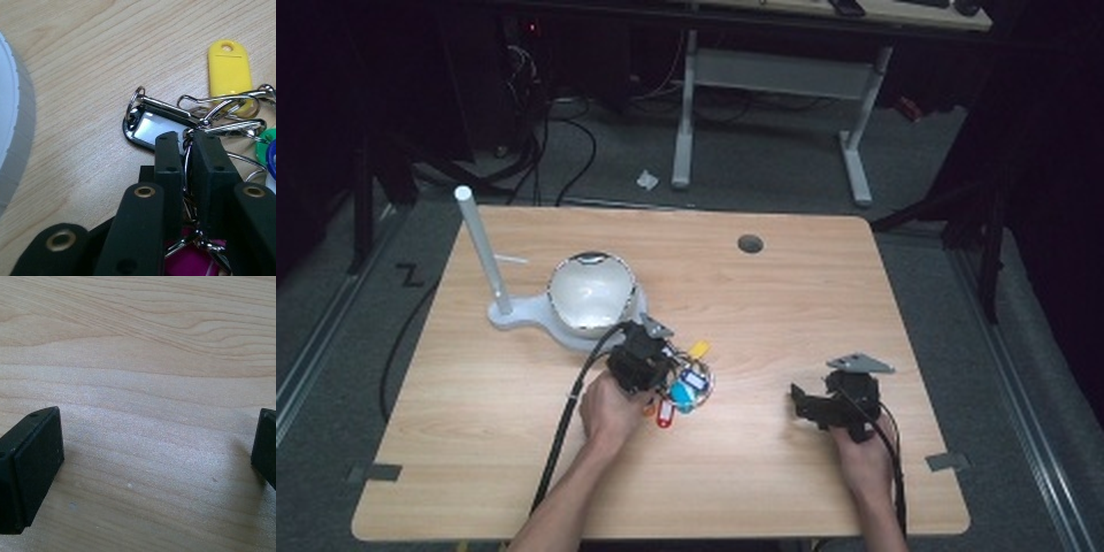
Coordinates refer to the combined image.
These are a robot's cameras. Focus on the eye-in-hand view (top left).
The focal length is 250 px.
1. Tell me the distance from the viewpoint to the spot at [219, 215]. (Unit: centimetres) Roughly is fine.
8 cm.
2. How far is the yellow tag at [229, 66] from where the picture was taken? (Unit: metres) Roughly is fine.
0.13 m.
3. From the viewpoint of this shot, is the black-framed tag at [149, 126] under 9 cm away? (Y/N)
N.
